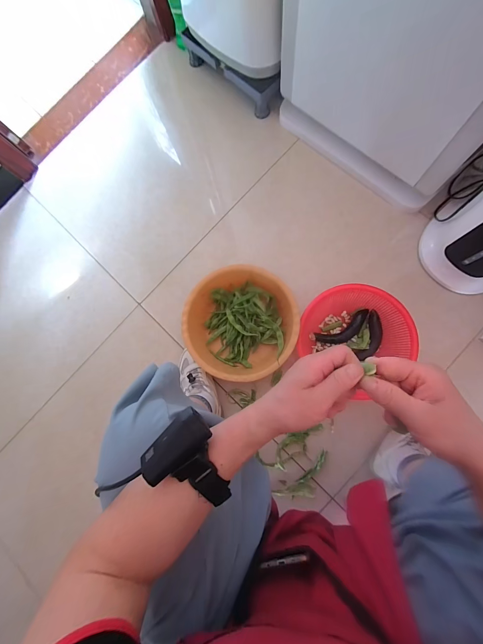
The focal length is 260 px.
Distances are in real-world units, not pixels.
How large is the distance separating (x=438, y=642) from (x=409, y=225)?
0.833m

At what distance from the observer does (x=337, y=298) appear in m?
0.710

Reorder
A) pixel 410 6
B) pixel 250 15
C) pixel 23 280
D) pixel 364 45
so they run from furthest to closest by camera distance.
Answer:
pixel 23 280
pixel 250 15
pixel 364 45
pixel 410 6

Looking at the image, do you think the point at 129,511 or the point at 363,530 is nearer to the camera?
the point at 129,511

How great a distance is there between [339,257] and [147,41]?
99.8 cm

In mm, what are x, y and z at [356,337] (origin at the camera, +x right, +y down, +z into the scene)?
(321, 43, 737)

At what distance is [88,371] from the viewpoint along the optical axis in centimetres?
81.5

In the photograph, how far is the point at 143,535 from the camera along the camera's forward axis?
24.0cm

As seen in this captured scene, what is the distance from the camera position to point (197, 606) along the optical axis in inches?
11.81

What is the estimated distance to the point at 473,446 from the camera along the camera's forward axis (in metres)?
0.223

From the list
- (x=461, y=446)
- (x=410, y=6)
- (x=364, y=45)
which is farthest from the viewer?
(x=364, y=45)

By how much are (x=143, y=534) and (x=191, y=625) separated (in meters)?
0.156

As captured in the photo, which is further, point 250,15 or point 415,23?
point 250,15

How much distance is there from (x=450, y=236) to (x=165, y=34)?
110.4cm

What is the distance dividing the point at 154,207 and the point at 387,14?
71.3 centimetres

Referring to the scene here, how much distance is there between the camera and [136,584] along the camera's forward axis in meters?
0.235

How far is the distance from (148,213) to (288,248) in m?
0.477

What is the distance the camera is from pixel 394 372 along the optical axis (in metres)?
0.264

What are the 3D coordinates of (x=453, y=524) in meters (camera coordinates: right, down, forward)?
(0.254, 0.242, 0.315)

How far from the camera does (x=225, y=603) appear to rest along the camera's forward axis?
31.6 cm

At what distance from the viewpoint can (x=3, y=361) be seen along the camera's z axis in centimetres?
83.0

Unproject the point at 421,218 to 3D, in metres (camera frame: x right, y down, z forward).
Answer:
(0.524, -0.300, 0.765)

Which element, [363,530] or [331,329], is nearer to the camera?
[363,530]
